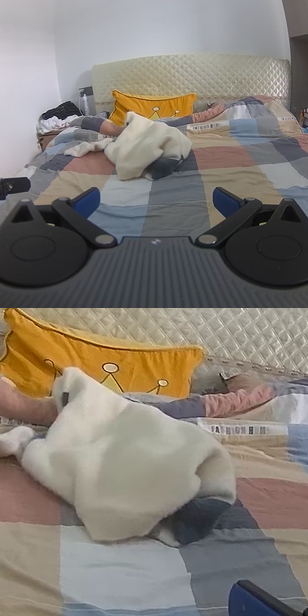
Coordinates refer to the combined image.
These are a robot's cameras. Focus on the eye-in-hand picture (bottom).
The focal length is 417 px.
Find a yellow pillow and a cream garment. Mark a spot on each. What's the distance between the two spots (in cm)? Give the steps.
Yellow pillow: at (98, 362), depth ≈ 127.2 cm
Cream garment: at (125, 466), depth ≈ 70.4 cm
Gap in the image plane ≈ 36.2 cm
Depth gap = 127.2 - 70.4 = 56.8 cm
Distance = √(gap in the image plane² + depth gap²) = √(36.2² + 56.8²) = 67.4 cm
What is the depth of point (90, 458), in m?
0.744
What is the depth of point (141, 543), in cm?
61.7
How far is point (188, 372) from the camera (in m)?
1.288
